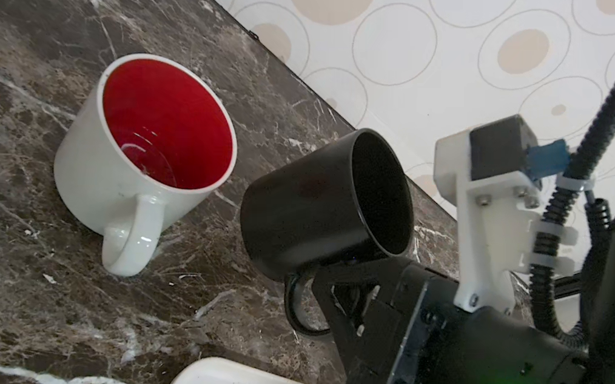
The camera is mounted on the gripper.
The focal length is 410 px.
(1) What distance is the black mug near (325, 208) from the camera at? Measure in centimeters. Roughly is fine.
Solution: 24 centimeters
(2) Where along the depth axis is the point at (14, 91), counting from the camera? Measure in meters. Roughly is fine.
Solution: 0.27 meters
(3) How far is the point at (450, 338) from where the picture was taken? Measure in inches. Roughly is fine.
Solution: 7 inches
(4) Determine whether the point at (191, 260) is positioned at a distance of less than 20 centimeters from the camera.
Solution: No
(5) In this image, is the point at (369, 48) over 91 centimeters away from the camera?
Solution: No
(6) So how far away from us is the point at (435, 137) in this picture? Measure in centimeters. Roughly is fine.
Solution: 62 centimeters
